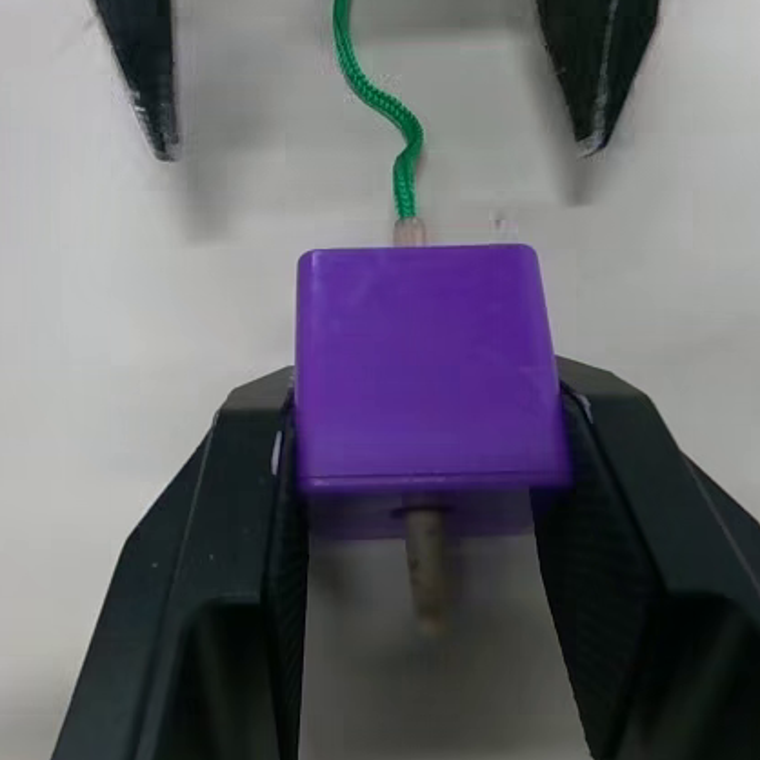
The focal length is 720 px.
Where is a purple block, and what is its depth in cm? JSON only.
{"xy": [426, 377], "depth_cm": 7.6}
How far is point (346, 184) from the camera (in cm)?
11.9
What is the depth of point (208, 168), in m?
0.120
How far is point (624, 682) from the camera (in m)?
0.063
